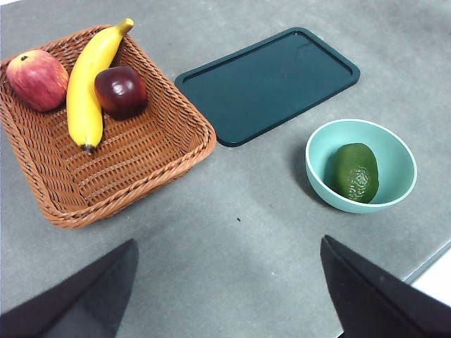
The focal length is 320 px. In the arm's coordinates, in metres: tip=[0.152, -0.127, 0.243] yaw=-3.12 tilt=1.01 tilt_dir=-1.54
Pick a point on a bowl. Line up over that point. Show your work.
Bowl: at (397, 165)
Going straight down, the gripper lands: below the picture
Offset right in the picture ≈ 0.192 m
Offset up in the picture ≈ 0.181 m
Picture right, in the arm's axes = (cos(yaw), sin(yaw)) = (cos(-3.12), sin(-3.12)) = (-1.000, -0.022)
Picture up, in the arm's axes = (-sin(yaw), cos(yaw)) = (0.022, -1.000)
Move = offset right × picture right + offset up × picture up = 0.192 × (-1.000, -0.022) + 0.181 × (0.022, -1.000) = (-0.188, -0.185) m
New position = tip + move = (0.152, -0.127) + (-0.188, -0.185) = (-0.036, -0.312) m
Distance to move = √((-0.188)² + (-0.185)²) = 0.264 m
Lined up before moving (within 0.02 m)? 0.264 ≥ 0.02, so no
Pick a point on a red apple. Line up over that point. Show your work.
Red apple: at (38, 77)
Going straight down, the gripper lands: below the picture
Offset right in the picture ≈ -0.241 m
Offset up in the picture ≈ 0.283 m
Picture right, in the arm's axes = (cos(yaw), sin(yaw)) = (cos(-3.12), sin(-3.12)) = (-1.000, -0.022)
Picture up, in the arm's axes = (-sin(yaw), cos(yaw)) = (0.022, -1.000)
Move = offset right × picture right + offset up × picture up = -0.241 × (-1.000, -0.022) + 0.283 × (0.022, -1.000) = (0.247, -0.278) m
New position = tip + move = (0.152, -0.127) + (0.247, -0.278) = (0.399, -0.405) m
Distance to move = √(0.247² + (-0.278)²) = 0.372 m
Lined up before moving (within 0.02 m)? 0.372 ≥ 0.02, so no
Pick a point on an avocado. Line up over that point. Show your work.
Avocado: at (356, 174)
Going straight down, the gripper lands: below the picture
Offset right in the picture ≈ 0.139 m
Offset up in the picture ≈ 0.164 m
Picture right, in the arm's axes = (cos(yaw), sin(yaw)) = (cos(-3.12), sin(-3.12)) = (-1.000, -0.022)
Picture up, in the arm's axes = (-sin(yaw), cos(yaw)) = (0.022, -1.000)
Move = offset right × picture right + offset up × picture up = 0.139 × (-1.000, -0.022) + 0.164 × (0.022, -1.000) = (-0.135, -0.167) m
New position = tip + move = (0.152, -0.127) + (-0.135, -0.167) = (0.017, -0.294) m
Distance to move = √((-0.135)² + (-0.167)²) = 0.215 m
Lined up before moving (within 0.02 m)? 0.215 ≥ 0.02, so no
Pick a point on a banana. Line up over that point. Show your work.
Banana: at (85, 123)
Going straight down, the gripper lands: below the picture
Offset right in the picture ≈ -0.180 m
Offset up in the picture ≈ 0.232 m
Picture right, in the arm's axes = (cos(yaw), sin(yaw)) = (cos(-3.12), sin(-3.12)) = (-1.000, -0.022)
Picture up, in the arm's axes = (-sin(yaw), cos(yaw)) = (0.022, -1.000)
Move = offset right × picture right + offset up × picture up = -0.180 × (-1.000, -0.022) + 0.232 × (0.022, -1.000) = (0.185, -0.228) m
New position = tip + move = (0.152, -0.127) + (0.185, -0.228) = (0.337, -0.355) m
Distance to move = √(0.185² + (-0.228)²) = 0.294 m
Lined up before moving (within 0.02 m)? 0.294 ≥ 0.02, so no
